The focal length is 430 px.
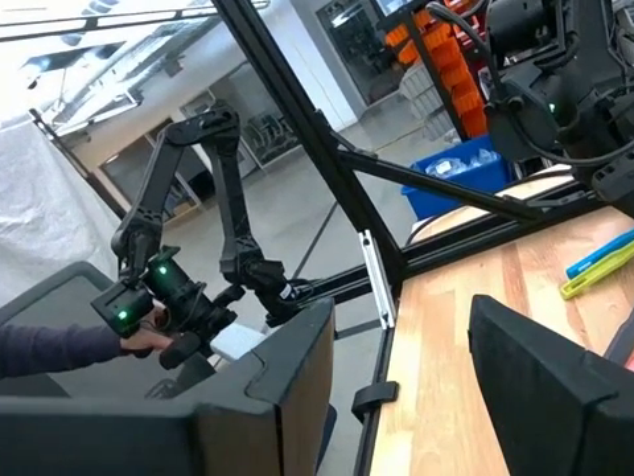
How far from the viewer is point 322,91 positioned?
17.565 ft

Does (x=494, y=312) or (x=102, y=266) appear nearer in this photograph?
(x=494, y=312)

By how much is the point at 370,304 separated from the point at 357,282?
0.154 ft

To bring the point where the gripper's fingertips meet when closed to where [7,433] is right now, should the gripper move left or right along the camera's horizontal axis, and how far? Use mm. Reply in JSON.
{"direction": "left", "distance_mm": 47}

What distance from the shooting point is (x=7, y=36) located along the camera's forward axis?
2.87m

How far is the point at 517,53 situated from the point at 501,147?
100mm

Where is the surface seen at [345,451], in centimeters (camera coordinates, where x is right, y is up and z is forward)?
(3.3, -24.1, 47.7)

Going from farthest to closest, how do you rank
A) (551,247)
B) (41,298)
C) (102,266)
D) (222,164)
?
1. (102,266)
2. (41,298)
3. (222,164)
4. (551,247)

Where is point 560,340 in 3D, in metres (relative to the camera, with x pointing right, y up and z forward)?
(0.045, -0.019, 0.074)

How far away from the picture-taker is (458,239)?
2.166 feet

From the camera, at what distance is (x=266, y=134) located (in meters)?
5.41

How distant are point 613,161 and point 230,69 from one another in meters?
5.26

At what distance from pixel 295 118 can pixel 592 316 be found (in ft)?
1.43

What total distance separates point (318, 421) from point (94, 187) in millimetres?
2727

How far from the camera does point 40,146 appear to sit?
2.28 metres

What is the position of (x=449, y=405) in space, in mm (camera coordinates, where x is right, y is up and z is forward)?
(136, -171, 423)

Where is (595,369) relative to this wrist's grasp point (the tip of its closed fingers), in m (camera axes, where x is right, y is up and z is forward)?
(0.023, -0.002, -0.045)

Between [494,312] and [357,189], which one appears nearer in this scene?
[494,312]

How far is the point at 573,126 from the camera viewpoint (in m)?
0.38

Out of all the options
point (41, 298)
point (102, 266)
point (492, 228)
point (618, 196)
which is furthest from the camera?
point (102, 266)

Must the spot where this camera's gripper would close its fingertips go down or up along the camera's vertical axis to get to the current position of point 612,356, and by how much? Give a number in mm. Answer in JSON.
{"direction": "down", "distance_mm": 84}

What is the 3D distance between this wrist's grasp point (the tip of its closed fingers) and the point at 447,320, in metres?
0.46

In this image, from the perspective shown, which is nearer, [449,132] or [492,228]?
[492,228]

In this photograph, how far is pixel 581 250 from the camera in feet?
1.63

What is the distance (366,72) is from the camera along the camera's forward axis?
5.24 meters

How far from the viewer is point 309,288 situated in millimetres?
791
